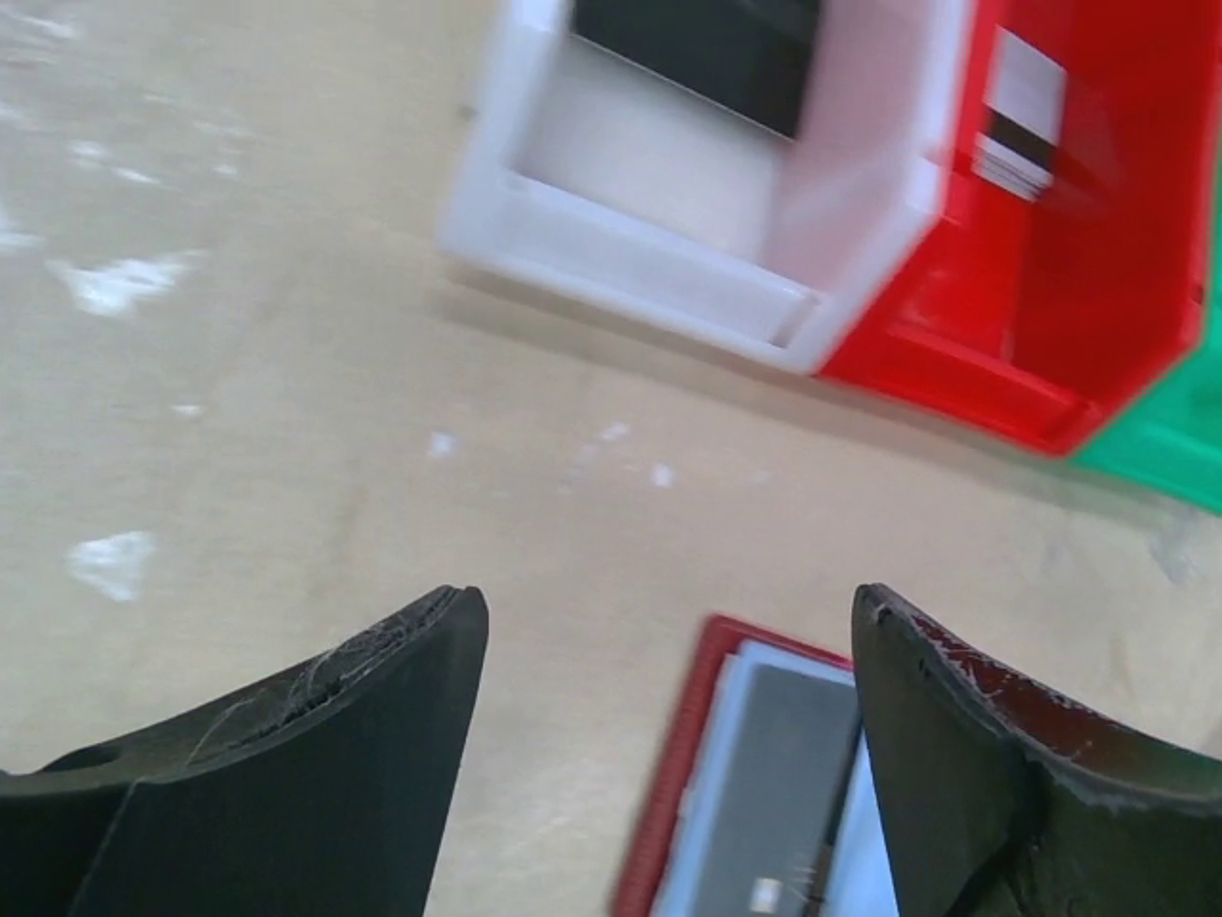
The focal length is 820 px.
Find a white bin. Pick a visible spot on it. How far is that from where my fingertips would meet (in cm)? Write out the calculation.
Where the fingertips would meet: pixel (664, 605), depth ≈ 14.8 cm
White bin: pixel (686, 253), depth ≈ 22.6 cm
Forward = object depth - fingertip depth = 22.6 - 14.8 = 7.8 cm
Right of the fingertips ≈ 0.2 cm
Down from the fingertips ≈ -8.4 cm
Distance = √(forward² + right² + down²) = √(7.8² + 0.2² + (-8.4)²) = 11.5 cm
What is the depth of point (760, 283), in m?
0.237
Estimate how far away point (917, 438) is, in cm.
32.2
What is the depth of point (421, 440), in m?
0.237
